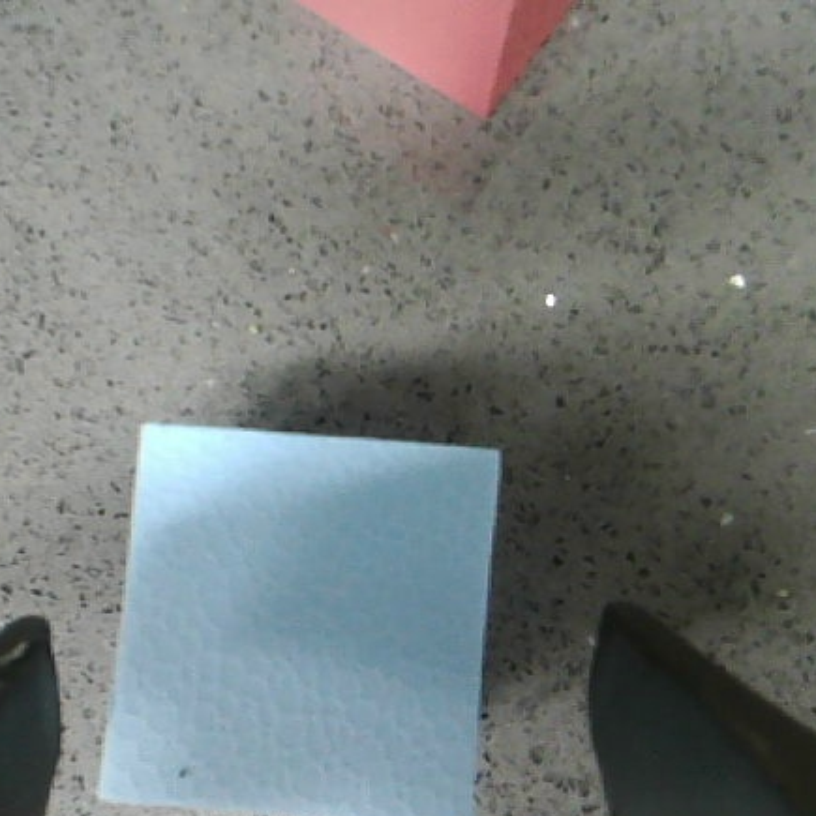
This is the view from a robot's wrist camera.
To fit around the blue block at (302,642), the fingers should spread 2.2 in.
